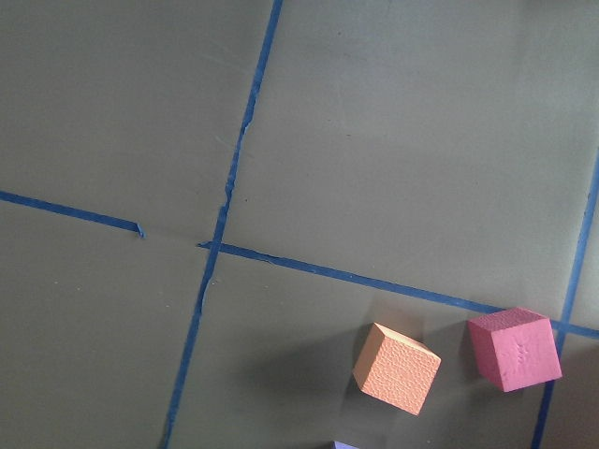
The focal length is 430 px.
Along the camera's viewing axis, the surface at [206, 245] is 0.479 metres out.
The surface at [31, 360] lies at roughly 0.474 metres from the camera.
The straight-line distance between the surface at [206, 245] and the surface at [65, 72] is 0.249 metres.
